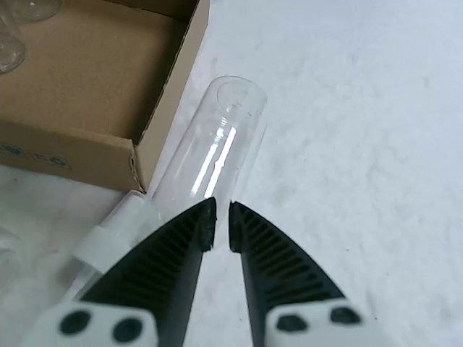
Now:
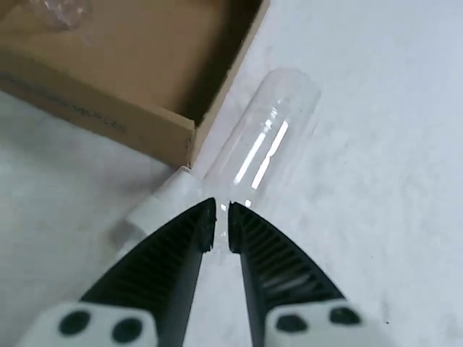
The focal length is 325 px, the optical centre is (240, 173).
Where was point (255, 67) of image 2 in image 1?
[200, 80]
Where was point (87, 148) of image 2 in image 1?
[28, 187]
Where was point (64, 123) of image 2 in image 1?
[3, 165]
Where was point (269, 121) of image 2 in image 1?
[221, 130]
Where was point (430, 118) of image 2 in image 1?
[385, 103]
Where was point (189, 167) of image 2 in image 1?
[140, 190]
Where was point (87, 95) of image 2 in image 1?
[10, 128]
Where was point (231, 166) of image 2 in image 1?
[186, 182]
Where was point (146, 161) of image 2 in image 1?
[93, 191]
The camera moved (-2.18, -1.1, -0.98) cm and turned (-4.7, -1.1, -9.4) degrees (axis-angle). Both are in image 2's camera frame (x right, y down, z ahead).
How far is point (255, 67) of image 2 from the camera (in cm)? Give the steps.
Match in image 1: (200, 80)
Lens distortion: small
Without the rotation = (200, 80) rotated by (4.7, 1.1, 9.4) degrees = (224, 46)
Parallax in x = 224 − 255 = -31 px
Pixels from centre = 224 − 240 = -16 px
Depth = (focal length × move right − pixels from centre × move ahead) / parallax = (325 × (-2.18) − (-16) × (-0.98)) / (-31) = (-708.5 − 15.68) / (-31) = -724.18 / (-31) = 23.4 cm
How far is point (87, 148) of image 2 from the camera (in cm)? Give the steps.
Match in image 1: (28, 187)
Lens distortion: small
Without the rotation = (28, 187) rotated by (4.7, 1.1, 9.4) degrees = (39, 126)
Parallax in x = 39 − 87 = -48 px
Pixels from centre = 39 − 240 = -201 px
Depth = (focal length × move right − pixels from centre × move ahead) / parallax = (325 × (-2.18) − (-201) × (-0.98)) / (-48) = (-708.5 − 196.98) / (-48) = -905.48 / (-48) = 18.9 cm
